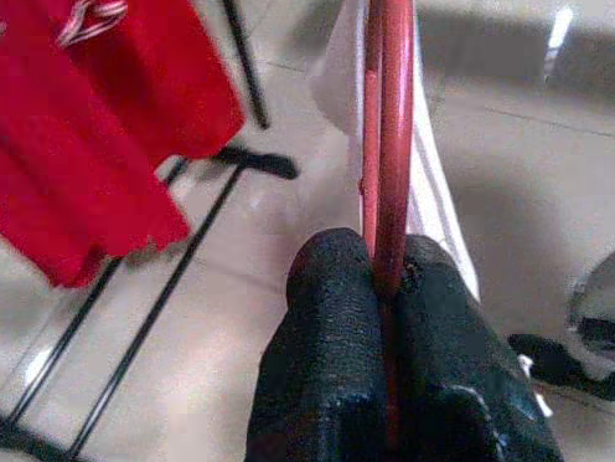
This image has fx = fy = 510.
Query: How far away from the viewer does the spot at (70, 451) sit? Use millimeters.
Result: roughly 858 millimeters
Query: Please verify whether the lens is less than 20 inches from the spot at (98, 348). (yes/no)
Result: no
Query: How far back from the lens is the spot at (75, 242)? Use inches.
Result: roughly 30.2 inches
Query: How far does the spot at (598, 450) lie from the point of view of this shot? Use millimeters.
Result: roughly 740 millimeters
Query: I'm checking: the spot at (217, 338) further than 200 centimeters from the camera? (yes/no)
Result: no
